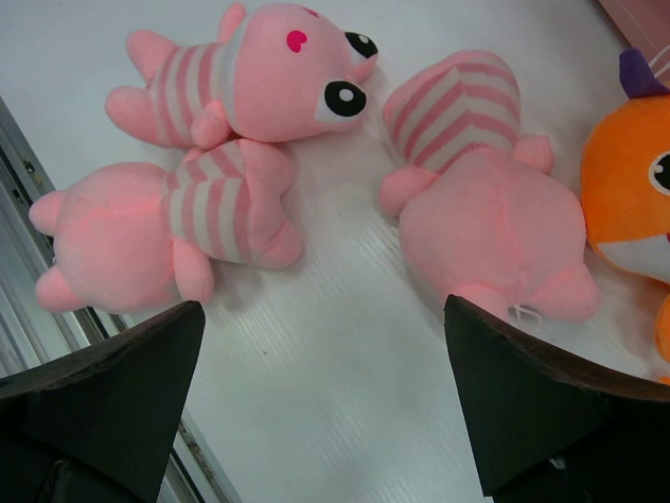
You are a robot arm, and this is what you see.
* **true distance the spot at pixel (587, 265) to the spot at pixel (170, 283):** 29.9 cm
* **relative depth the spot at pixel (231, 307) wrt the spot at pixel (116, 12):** -8.5 cm
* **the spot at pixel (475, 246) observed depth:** 23.6 cm
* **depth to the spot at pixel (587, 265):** 29.5 cm
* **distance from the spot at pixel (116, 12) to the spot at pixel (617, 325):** 52.9 cm
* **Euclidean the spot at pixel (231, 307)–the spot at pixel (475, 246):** 19.8 cm
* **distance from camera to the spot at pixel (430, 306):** 31.0 cm
